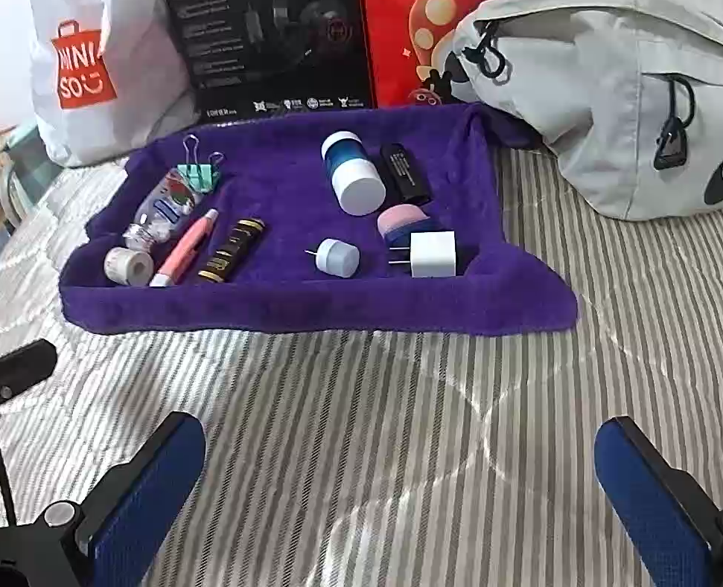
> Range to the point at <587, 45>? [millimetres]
Somewhere near 240 mm.
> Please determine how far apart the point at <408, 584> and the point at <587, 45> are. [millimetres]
332 mm
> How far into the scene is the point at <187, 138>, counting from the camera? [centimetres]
It's 42.5 cm away.
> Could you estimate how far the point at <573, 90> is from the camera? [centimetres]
I'd say 27.6 cm.
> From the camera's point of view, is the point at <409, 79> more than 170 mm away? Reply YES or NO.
YES
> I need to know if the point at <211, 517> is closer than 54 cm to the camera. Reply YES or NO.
YES
